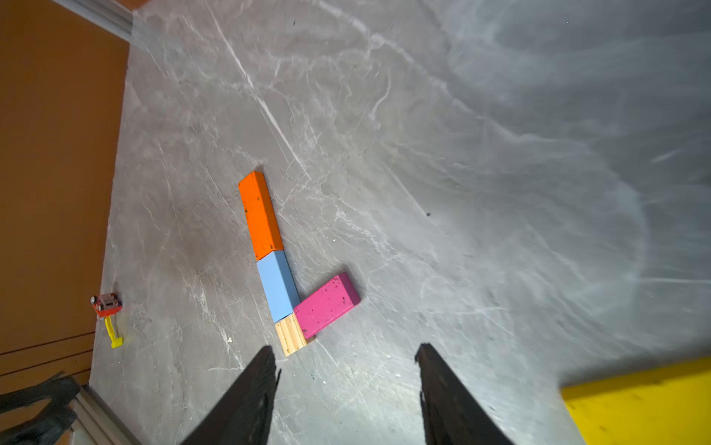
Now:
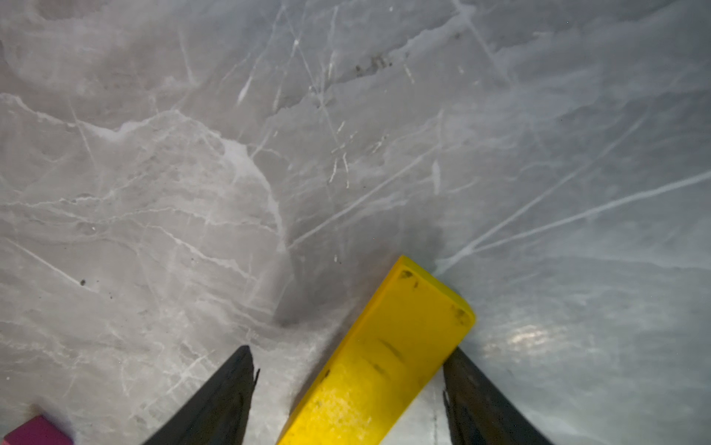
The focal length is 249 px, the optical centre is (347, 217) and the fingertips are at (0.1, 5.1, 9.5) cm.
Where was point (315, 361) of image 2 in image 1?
[614, 365]
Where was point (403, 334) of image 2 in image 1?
out of view
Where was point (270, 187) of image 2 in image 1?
[647, 232]
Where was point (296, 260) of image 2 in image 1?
[642, 294]
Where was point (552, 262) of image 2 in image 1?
out of view
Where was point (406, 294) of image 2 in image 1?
out of view
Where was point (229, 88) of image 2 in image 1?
[648, 149]
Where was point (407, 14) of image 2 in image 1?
out of view
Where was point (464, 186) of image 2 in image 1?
out of view
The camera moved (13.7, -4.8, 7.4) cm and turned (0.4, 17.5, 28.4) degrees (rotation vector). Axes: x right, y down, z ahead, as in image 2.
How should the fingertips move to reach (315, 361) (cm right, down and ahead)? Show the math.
In image 1: (614, 365)
Lens distortion: small
With the camera's turn undone = (614, 365) rotated by (-0.4, -17.5, -28.4) degrees = (516, 237)
Disparity in x = 516 - 315 = 201 px
Pixels from centre = 516 - 347 = 169 px
Depth = (focal length * move right - pixels from centre * move ahead) / disparity = (249 * 13.7 - 169 * 7.4) / 201 = (3411.3 - 1250.6) / 201 = 2160.7 / 201 = 10.7 cm
Right of the camera ~ -1.4 cm
Down from the camera ~ 5.8 cm
From the fingertips = (right, down, depth) - fingertips = (-1.4, 5.8, 10.7) - (0.1, 5.1, 9.5) = (-1.5, 0.7, 1.2) cm
Would closing now pinch that exact spot? maybe
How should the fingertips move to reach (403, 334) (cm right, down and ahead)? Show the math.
In image 1: out of view, so can't triangulate
Depth by eye ~ 8.5 cm
Right of the camera ~ 1.9 cm
Down from the camera ~ 3.7 cm
From the fingertips = (right, down, depth) - fingertips = (1.9, 3.7, 8.5) - (0.1, 5.1, 9.5) = (1.8, -1.4, -1.0) cm
Would closing now pinch that exact spot? maybe
